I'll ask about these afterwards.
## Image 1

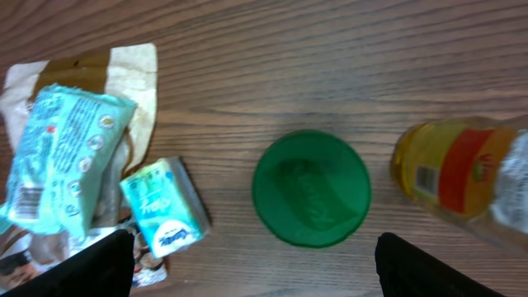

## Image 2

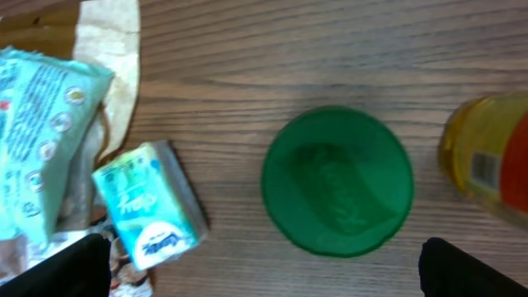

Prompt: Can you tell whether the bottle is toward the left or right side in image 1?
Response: right

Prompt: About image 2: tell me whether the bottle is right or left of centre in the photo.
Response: right

